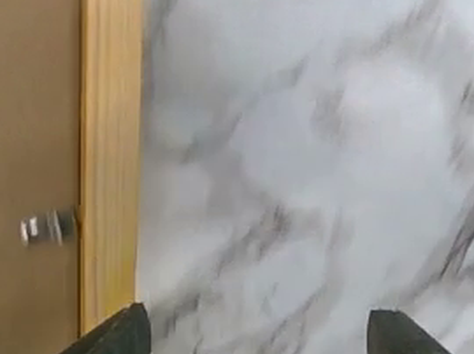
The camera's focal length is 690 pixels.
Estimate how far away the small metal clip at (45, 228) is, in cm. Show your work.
Physical size ≈ 1.5 cm
Opposite edges: (19, 232), (73, 225)
Apparent size = √((73 - 19)² + (232 - 225)²) = 54 px
Depth = focal length · physical size / apparent size = 690 · 1.5 / 54 = 19.2 cm
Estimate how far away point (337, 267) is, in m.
0.251
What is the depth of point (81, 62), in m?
0.188
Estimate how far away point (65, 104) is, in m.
0.189
